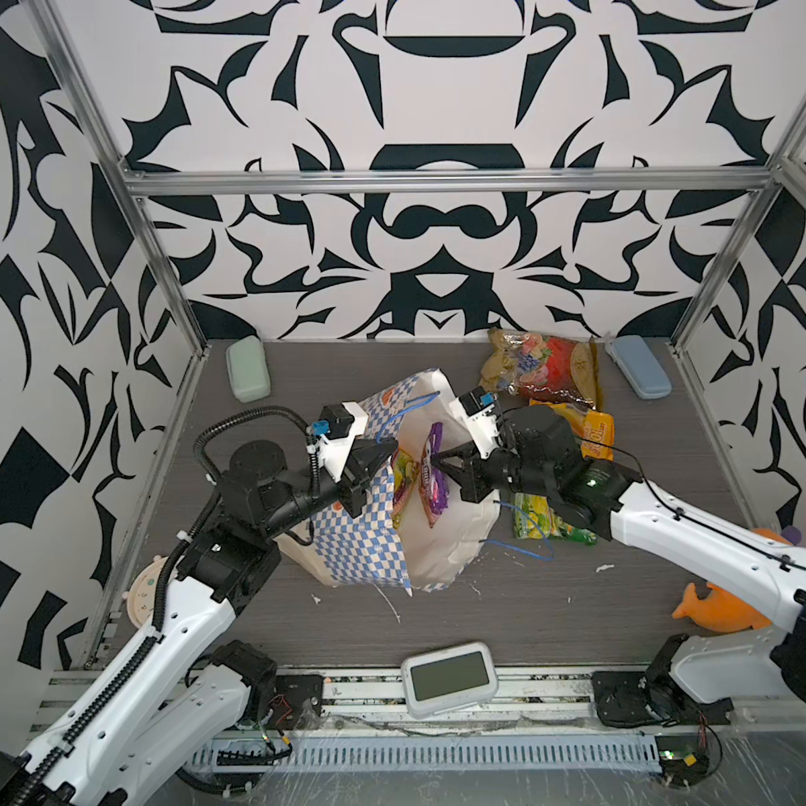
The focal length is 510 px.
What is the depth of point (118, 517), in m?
0.964
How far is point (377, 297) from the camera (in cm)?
119.5
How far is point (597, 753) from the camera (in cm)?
71.6
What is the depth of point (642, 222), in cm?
103.6
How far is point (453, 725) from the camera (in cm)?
73.9
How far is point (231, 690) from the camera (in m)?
0.626
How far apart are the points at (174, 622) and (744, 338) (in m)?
1.111
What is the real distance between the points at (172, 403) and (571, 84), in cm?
104.7
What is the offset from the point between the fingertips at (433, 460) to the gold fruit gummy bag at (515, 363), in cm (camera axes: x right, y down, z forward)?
19.5, -16.9, 37.7
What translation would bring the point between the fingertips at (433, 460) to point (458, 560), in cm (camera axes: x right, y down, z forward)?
3.7, 14.7, -1.1
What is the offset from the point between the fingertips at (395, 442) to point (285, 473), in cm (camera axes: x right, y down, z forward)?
-10.6, 1.6, -16.2
